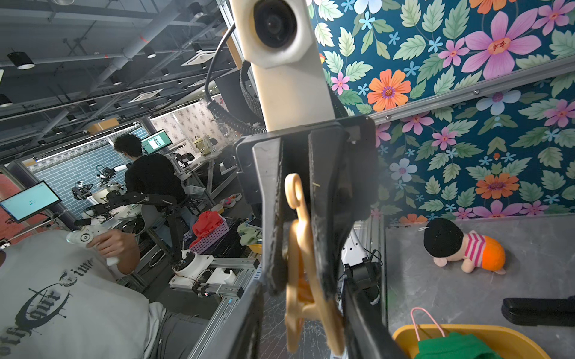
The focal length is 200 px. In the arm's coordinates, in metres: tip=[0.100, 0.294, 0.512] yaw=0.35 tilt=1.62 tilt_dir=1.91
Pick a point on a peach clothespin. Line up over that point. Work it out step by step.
Peach clothespin: pixel (298, 243)
Spot straight below the gripper: (298, 289)
Gap right in the picture ~ 0.008 m
Gap up in the picture ~ 0.001 m
Picture right, in the arm's axes = (cos(yaw), sin(yaw)) = (cos(0.35), sin(0.35)) = (0.939, 0.343)
Picture up, in the arm's axes = (-sin(yaw), cos(yaw)) = (-0.343, 0.939)
Move = gap right * picture right + gap up * picture up = 0.008 * (0.939, 0.343) + 0.001 * (-0.343, 0.939) = (0.007, 0.004) m
Target = tip + move = (0.100, 0.294) + (0.007, 0.004) = (0.107, 0.298) m
Distance to move = sqrt(0.007**2 + 0.004**2) = 0.008 m
Already lined up (within 0.02 m)? 0.008 < 0.02, so yes
